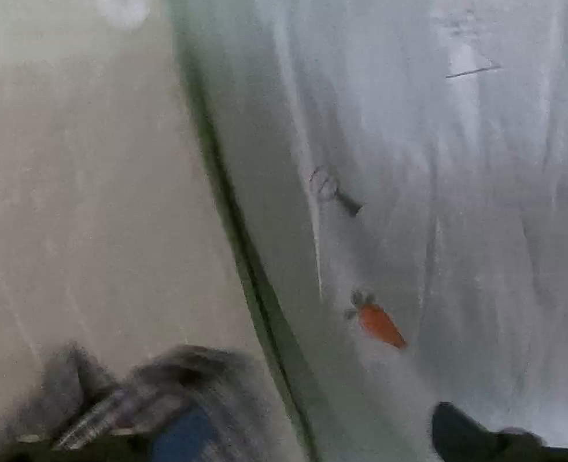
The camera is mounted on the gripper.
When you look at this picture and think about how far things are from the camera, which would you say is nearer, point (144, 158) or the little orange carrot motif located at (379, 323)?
point (144, 158)
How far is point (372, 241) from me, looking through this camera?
41.8 centimeters
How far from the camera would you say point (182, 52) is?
42.9 centimeters
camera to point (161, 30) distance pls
40.5 centimeters
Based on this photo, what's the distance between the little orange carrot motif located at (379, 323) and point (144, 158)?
28.3 centimeters
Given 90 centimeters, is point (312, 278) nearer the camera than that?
yes
